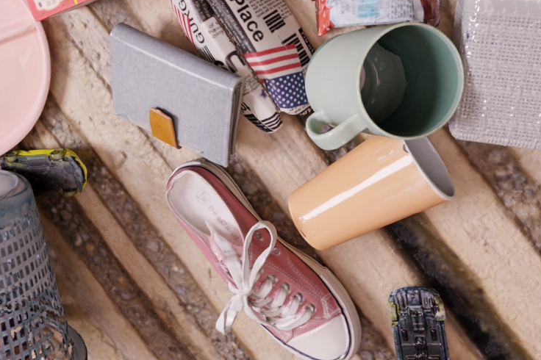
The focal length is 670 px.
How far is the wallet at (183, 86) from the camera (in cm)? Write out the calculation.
Endpoints: (110, 68), (237, 124)
True span ≈ 12.4 cm
Span in pixels = √((237 - 110)² + (124 - 68)²) = 139 px
Distance = focal length × true span / span in pixels = 670 × 12.4 / 139 = 59.8 cm
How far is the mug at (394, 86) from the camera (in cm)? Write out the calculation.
Endpoints: (305, 86), (464, 86)
True span ≈ 12.2 cm
Span in pixels = 464 - 305 = 159 px
Distance = focal length × true span / span in pixels = 670 × 12.2 / 159 = 51.4 cm
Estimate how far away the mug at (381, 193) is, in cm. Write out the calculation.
Endpoints: (291, 217), (441, 157)
True span ≈ 13.8 cm
Span in pixels = √((441 - 291)² + (217 - 157)²) = 162 px
Distance = focal length × true span / span in pixels = 670 × 13.8 / 162 = 57.1 cm
